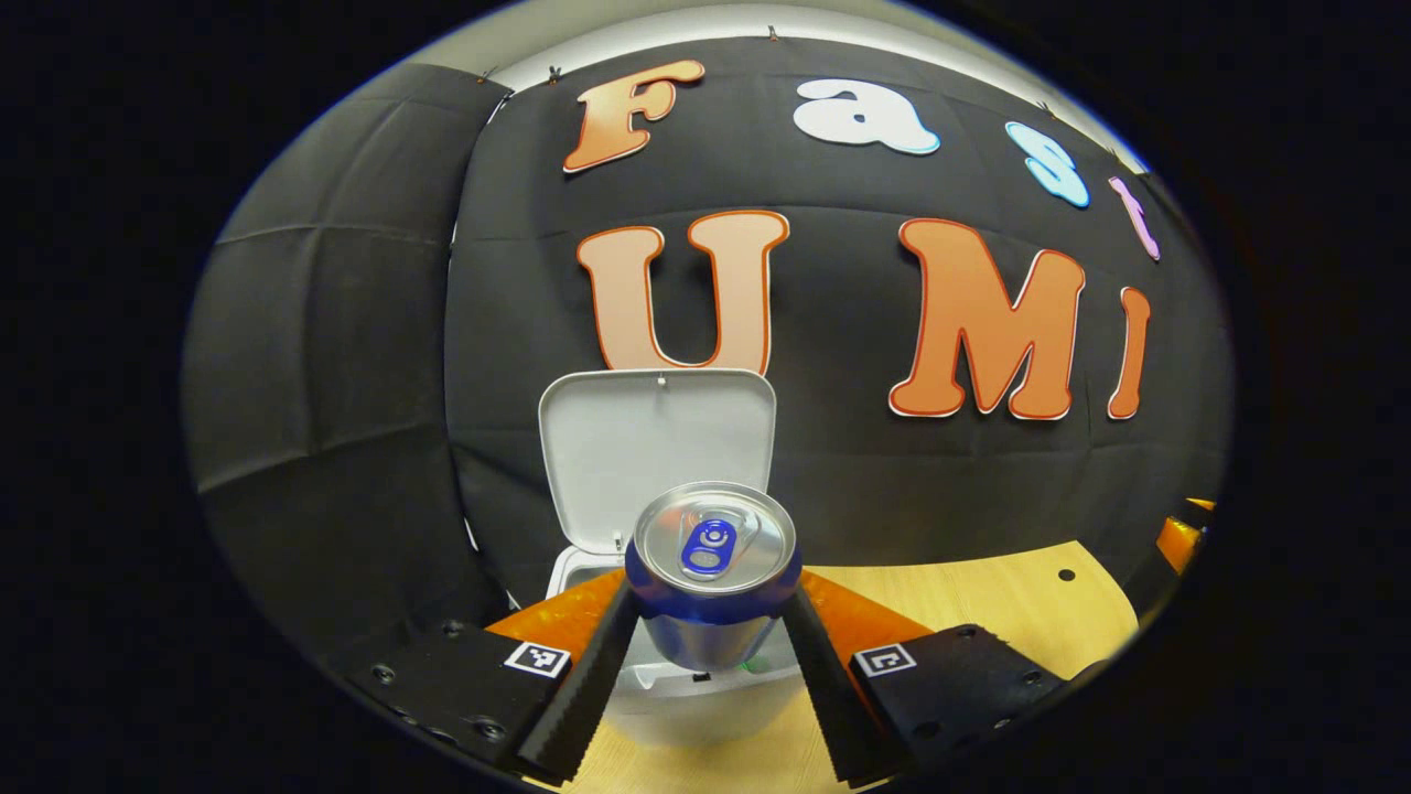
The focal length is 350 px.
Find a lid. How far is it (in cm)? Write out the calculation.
Location: (648, 431)
Opposite edges: (544, 462), (770, 459)
Size in pixels = √((770 − 544)² + (462 − 459)²) = 226 px
True size ≈ 23.3 cm
Distance from the camera = focal length × true size ÷ size in pixels = 350 × 23.3 ÷ 226 = 36.1 cm
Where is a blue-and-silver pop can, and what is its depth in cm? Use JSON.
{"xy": [712, 549], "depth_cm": 9.9}
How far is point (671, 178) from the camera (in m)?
0.509
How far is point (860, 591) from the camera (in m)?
0.543
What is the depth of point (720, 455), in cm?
35.1
